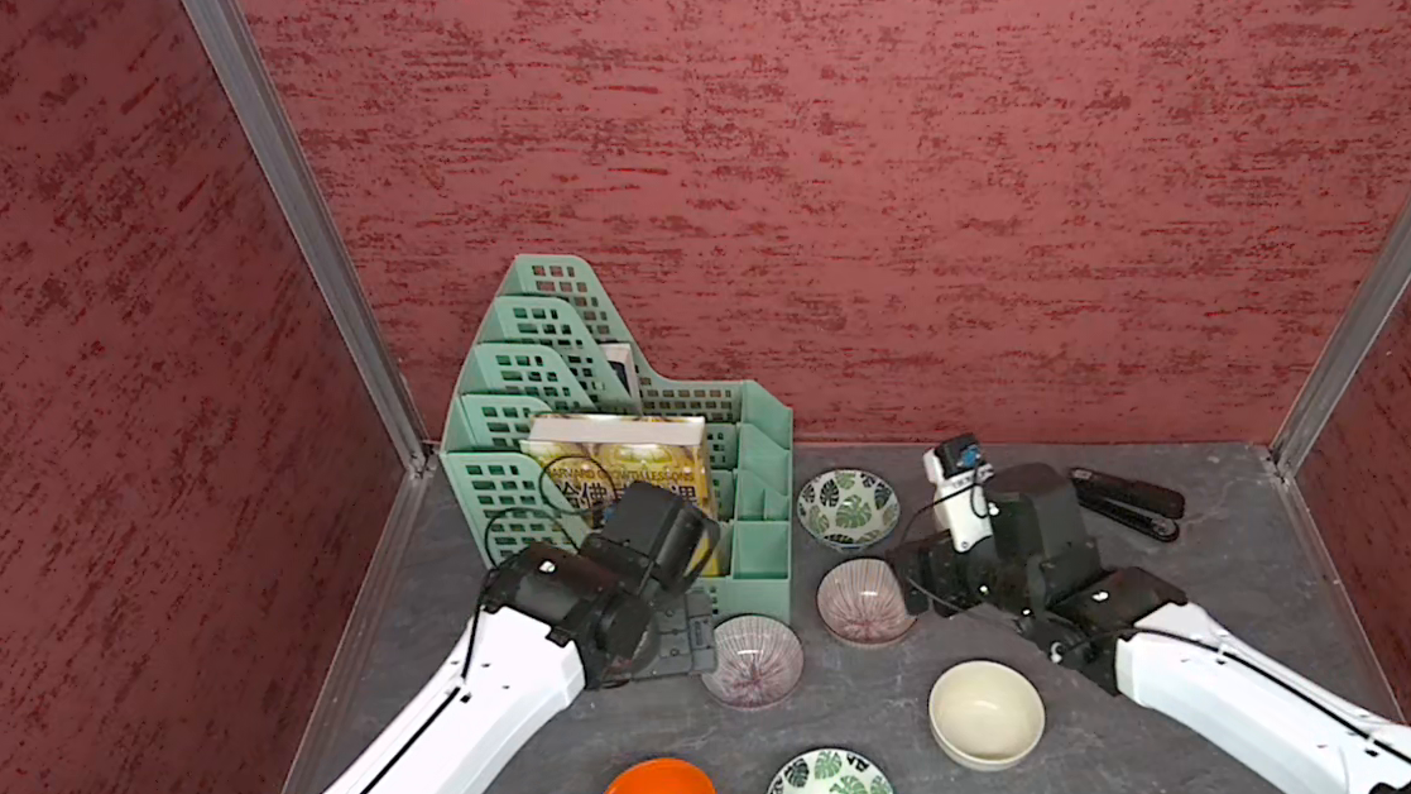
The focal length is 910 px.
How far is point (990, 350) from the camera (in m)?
1.16
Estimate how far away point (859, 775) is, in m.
0.89
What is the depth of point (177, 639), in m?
0.81
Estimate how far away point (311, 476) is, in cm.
102.1
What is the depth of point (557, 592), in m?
0.54
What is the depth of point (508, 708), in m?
0.49
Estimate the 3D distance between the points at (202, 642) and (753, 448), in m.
0.63
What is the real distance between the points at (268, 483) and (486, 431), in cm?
23.8
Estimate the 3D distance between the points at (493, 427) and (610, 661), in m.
0.45
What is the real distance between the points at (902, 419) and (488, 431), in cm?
55.9
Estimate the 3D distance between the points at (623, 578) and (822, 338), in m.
0.65
